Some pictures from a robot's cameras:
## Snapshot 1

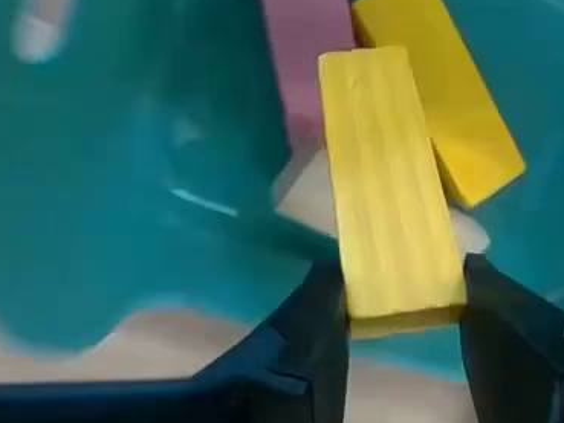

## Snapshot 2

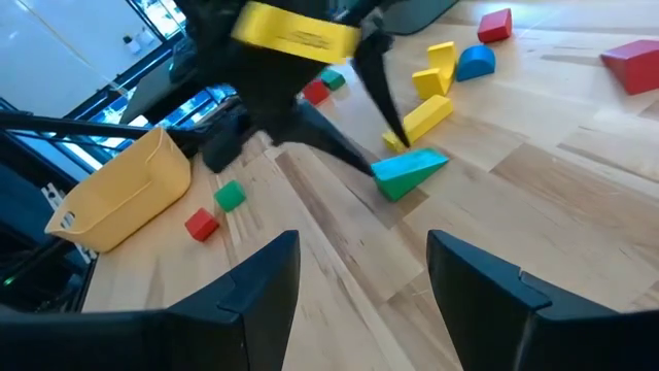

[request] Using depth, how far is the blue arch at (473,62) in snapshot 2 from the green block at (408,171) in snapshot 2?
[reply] 15.4 centimeters.
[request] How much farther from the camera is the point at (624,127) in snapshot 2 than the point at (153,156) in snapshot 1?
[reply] 6.1 centimeters.
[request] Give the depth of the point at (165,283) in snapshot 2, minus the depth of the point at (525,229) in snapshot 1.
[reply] 19.5 centimeters.
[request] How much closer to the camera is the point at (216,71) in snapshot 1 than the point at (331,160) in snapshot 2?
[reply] 21.9 centimeters.
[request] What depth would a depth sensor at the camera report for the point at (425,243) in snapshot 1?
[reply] 9.7 centimeters.
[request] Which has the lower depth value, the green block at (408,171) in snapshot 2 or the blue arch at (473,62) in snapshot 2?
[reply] The green block.
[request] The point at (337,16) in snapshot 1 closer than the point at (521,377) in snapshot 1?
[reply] No.
